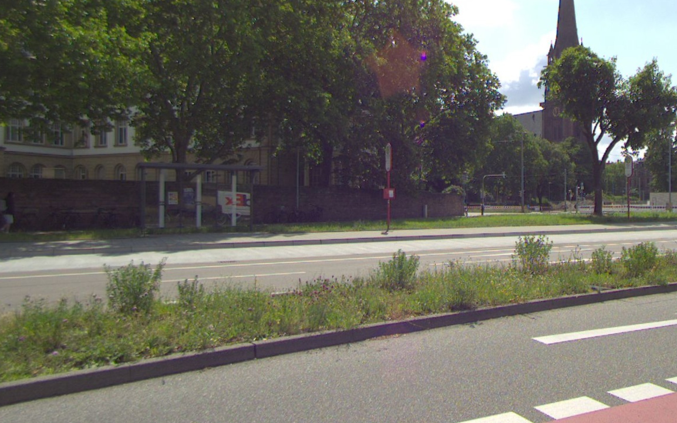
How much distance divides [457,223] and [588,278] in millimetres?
17569

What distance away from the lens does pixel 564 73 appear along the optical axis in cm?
3618

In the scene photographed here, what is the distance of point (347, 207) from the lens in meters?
42.2

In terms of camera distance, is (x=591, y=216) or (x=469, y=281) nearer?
(x=469, y=281)

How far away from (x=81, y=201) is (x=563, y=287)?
84.1 ft

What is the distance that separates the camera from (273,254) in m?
16.5

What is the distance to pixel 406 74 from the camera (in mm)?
36235

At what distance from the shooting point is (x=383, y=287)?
7.71 meters

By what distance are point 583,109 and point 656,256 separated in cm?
2801

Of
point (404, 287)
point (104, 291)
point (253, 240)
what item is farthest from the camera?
point (253, 240)

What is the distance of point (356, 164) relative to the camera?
39444 mm

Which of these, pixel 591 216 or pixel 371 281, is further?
pixel 591 216

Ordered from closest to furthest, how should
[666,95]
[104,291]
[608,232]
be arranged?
[104,291] → [608,232] → [666,95]

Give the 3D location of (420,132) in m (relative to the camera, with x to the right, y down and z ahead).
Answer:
(7.38, -6.72, 50.82)

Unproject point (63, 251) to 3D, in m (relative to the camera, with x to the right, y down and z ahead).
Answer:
(-7.61, 1.07, 17.58)

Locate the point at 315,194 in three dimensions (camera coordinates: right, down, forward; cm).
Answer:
(-143, -109, 3939)

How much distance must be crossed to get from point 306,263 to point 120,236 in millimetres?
9384

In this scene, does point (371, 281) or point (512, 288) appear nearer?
point (512, 288)

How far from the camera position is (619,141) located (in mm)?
36043

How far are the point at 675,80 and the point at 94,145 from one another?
56072mm

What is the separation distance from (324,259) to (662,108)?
29.2 meters

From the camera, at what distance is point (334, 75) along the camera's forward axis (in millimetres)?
33443

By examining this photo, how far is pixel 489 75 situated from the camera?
47.8 metres
